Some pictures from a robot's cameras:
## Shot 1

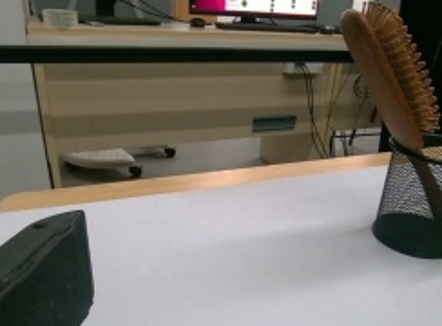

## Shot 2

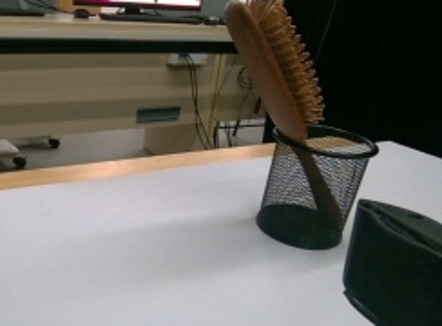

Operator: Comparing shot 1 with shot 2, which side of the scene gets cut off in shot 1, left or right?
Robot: Right
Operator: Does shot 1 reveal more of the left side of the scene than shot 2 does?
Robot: Yes
